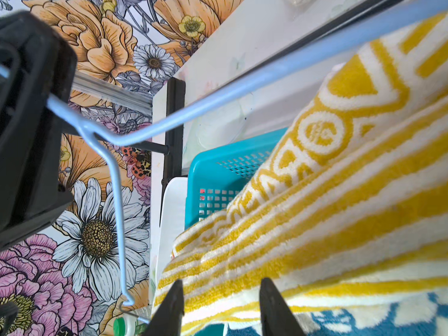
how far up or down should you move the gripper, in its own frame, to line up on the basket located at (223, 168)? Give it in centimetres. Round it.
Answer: Down 5cm.
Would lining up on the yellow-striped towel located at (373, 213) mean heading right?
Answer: Yes.
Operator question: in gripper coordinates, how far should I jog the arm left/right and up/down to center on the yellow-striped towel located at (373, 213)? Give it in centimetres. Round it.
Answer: Right 8cm and up 2cm.
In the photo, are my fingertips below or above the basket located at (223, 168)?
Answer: Below.
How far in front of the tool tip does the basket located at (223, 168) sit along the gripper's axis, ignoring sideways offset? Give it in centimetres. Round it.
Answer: ~22cm.
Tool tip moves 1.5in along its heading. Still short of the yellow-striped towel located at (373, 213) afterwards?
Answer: No.
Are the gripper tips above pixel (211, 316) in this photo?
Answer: Yes.
